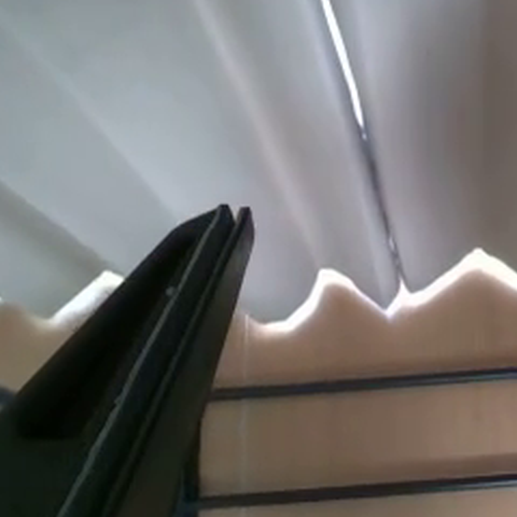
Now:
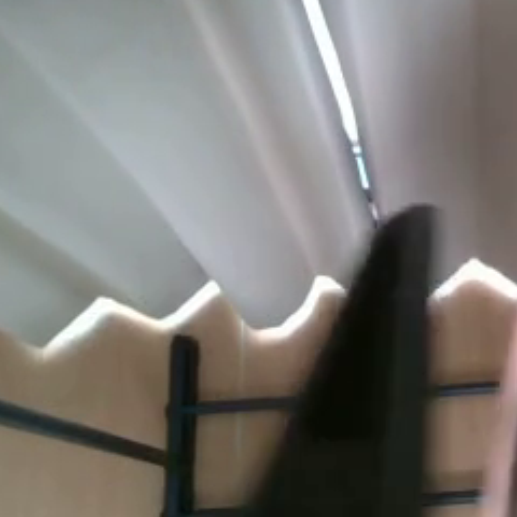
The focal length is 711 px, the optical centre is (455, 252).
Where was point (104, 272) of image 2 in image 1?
[104, 251]
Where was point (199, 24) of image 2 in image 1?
[202, 11]
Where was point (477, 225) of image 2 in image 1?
[480, 215]
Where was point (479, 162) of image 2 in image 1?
[483, 150]
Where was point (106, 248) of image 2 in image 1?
[109, 237]
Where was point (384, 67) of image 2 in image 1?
[390, 55]
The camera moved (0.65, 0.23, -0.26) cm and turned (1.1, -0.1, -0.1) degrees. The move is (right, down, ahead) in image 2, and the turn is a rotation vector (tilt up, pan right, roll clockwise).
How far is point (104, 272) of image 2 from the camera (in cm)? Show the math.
Same point in image 1: (104, 251)
Lens distortion: small
With the camera's turn undone = (104, 251) rotated by (-1.1, 0.1, 0.1) degrees = (105, 264)
Disparity in y = 264 - 272 = -8 px, too small to triangulate
Estimated depth ≈ 96.2 cm
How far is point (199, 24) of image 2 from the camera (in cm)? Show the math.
Same point in image 1: (202, 11)
Lens distortion: small
With the camera's turn undone = (202, 11) rotated by (-1.1, 0.1, 0.1) degrees = (205, 26)
Disparity in x = 205 - 199 = 6 px, too small to triangulate
Estimated depth ≈ 58.1 cm
